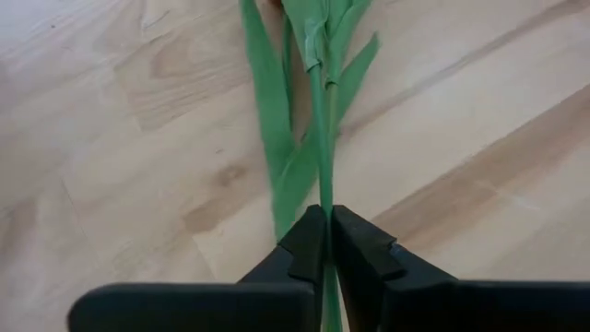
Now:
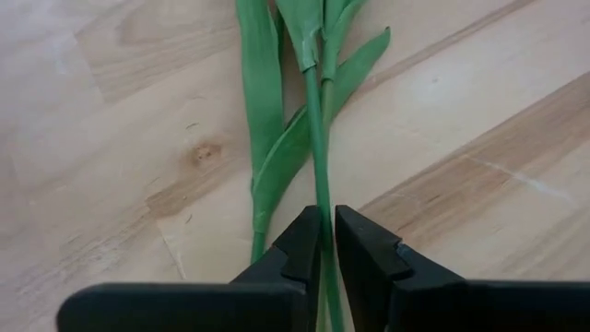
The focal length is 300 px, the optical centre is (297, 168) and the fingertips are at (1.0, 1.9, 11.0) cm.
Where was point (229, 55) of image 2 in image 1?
[248, 88]
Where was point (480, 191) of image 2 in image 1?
[470, 206]
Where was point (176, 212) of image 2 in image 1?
[209, 228]
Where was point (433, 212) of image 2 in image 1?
[430, 225]
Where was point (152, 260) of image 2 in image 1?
[190, 270]
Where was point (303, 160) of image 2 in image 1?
[314, 178]
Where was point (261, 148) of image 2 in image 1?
[277, 170]
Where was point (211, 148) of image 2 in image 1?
[237, 171]
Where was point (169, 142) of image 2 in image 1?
[200, 165]
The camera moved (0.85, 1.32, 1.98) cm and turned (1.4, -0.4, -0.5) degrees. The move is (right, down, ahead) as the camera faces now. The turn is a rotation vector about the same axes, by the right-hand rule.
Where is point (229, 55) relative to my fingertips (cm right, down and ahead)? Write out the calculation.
Same point in image 1: (248, 88)
Lens distortion: small
Without the rotation = (248, 88) rotated by (-1.4, 0.4, 0.5) degrees = (251, 95)
Shift in y = 95 - 55 = 40 px
Pixels from centre = 95 - 168 = -73 px
Depth = (focal length * move down - pixels from centre * move ahead) / shift = (300 * 1.32 - (-73) * 1.98) / 40 = (396 - (-144.54)) / 40 = 540.54 / 40 = 13.5 cm
Right of the camera = (x - centre x) * depth / focal length = (229 - 297) * 13.5 / 300 = -3.1 cm
Down from the camera = (y - centre y) * depth / focal length = (55 - 168) * 13.5 / 300 = -5.1 cm
Offset = (right, down, depth) - fingertips = (-3.1, -5.1, 13.5) - (1.0, 1.9, 11.0) = (-4.1, -7.0, 2.5) cm
Is that point where the fingertips would close? no
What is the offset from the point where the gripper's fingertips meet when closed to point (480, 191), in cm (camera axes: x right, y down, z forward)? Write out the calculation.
Same point in image 1: (470, 206)
Lens distortion: small
Without the rotation = (470, 206) rotated by (-1.4, 0.4, 0.5) degrees = (473, 215)
Shift in y = 215 - 191 = 24 px
Pixels from centre = 215 - 168 = 47 px
Depth = (focal length * move down - pixels from centre * move ahead) / shift = (300 * 1.32 - 47 * 1.98) / 24 = (396 - 93.06) / 24 = 302.94 / 24 = 12.6 cm
Right of the camera = (x - centre x) * depth / focal length = (480 - 297) * 12.6 / 300 = 7.7 cm
Down from the camera = (y - centre y) * depth / focal length = (191 - 168) * 12.6 / 300 = 1.0 cm
Offset = (right, down, depth) - fingertips = (7.7, 1.0, 12.6) - (1.0, 1.9, 11.0) = (6.7, -0.9, 1.6) cm
Is that point where the fingertips would close? no
